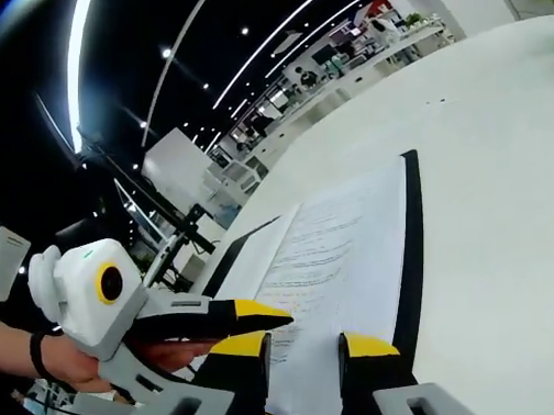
I need to know which of the surface at <472, 206> and the surface at <265, 199> is farther from the camera.
surface at <265, 199>
How do the surface at <272, 213> and the surface at <403, 107> compare, which is closer to the camera?
surface at <403, 107>
For this image, determine the depth of the surface at <472, 255>. Answer in millimeters. Just the number.
109
Say the depth of the surface at <284, 390>. Answer in millimeters. Just the number.
131
